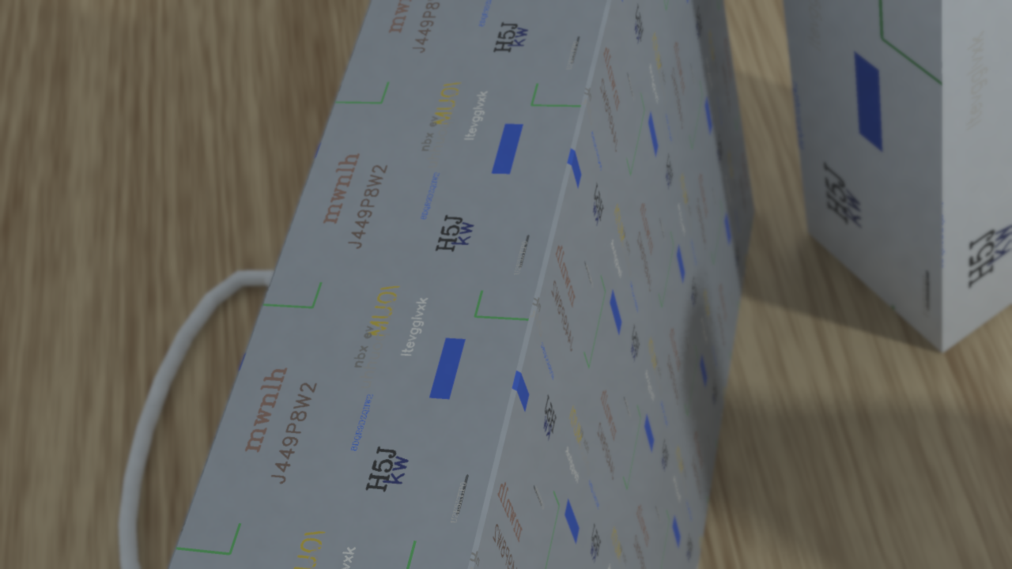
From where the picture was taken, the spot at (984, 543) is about 492 millimeters away.
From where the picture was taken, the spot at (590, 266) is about 356 millimeters away.
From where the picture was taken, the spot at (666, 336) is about 441 millimeters away.
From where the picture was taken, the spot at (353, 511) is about 297 millimeters away.
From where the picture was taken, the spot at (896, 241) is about 514 millimeters away.
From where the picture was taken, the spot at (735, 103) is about 533 millimeters away.
